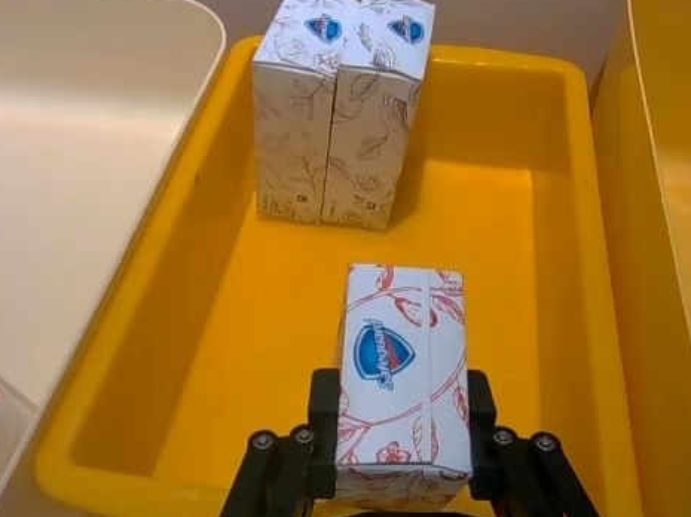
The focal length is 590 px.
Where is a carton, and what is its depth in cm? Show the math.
Location: (388, 40)
Opposite edges: (335, 101), (412, 120)
Size in pixels = √((412 − 335)² + (120 − 101)²) = 79 px
Actual size ≈ 3.4 cm
Distance = focal length × actual size ÷ size in pixels = 590 × 3.4 ÷ 79 = 25.4 cm
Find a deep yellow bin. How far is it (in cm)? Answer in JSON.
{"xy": [214, 326], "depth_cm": 28.1}
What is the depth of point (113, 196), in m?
0.337
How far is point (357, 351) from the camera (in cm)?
15.5
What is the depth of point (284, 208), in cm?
30.9
